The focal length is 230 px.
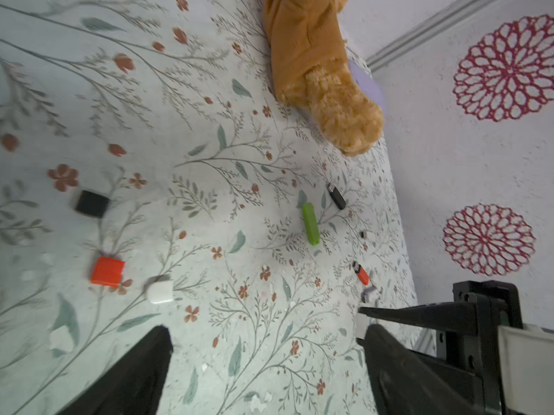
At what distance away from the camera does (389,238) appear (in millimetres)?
583

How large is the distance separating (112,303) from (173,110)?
0.166 meters

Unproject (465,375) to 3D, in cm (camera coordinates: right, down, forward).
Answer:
(13.2, 11.0, 16.5)

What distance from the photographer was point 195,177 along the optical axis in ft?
0.763

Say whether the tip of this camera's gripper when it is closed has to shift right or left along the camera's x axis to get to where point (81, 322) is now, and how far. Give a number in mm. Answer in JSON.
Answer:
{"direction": "left", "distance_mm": 129}

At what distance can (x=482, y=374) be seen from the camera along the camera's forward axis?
162 mm

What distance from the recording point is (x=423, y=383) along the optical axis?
66mm

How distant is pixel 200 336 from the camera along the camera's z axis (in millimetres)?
209

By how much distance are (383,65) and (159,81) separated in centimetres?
68.9

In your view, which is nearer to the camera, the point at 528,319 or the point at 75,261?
the point at 75,261

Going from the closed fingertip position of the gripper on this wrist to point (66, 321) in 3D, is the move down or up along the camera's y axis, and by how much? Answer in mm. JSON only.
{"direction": "down", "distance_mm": 20}

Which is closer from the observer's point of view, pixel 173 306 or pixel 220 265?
pixel 173 306

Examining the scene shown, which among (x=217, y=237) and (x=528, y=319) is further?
(x=528, y=319)

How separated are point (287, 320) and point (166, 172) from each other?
0.213 m

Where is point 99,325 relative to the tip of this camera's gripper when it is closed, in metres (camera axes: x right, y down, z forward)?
(-0.122, 0.027, 0.065)

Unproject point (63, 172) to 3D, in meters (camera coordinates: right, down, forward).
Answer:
(-0.150, -0.023, 0.161)

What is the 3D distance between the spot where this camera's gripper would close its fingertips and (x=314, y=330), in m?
0.260

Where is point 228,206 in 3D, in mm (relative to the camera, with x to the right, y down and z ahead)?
(-54, -1, 256)

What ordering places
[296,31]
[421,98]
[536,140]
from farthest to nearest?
1. [421,98]
2. [536,140]
3. [296,31]

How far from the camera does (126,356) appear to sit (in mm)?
75

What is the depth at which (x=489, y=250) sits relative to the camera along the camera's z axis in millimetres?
612

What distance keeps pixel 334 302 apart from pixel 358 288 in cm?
8.8

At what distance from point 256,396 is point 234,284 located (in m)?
0.111

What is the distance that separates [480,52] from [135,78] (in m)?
0.792

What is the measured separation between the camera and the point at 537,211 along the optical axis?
550mm

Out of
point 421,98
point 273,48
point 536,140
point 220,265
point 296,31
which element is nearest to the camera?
point 220,265

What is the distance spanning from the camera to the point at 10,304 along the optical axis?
13.3 centimetres
